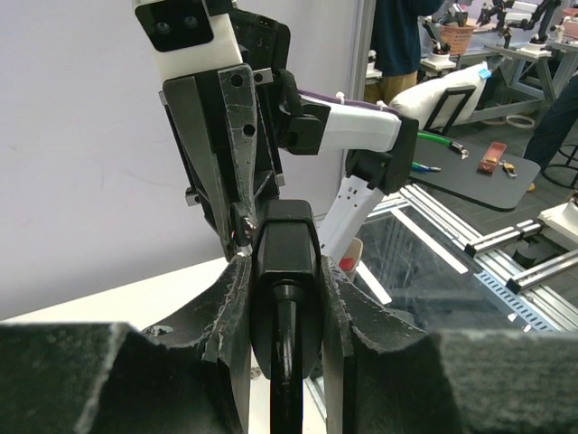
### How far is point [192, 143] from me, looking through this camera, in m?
0.230 m

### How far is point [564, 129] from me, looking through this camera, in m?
2.149 m

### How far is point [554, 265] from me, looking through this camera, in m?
0.801 m

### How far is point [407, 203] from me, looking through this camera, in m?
1.023 m

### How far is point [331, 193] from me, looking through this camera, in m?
0.950 m

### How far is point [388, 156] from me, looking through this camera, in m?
0.525 m

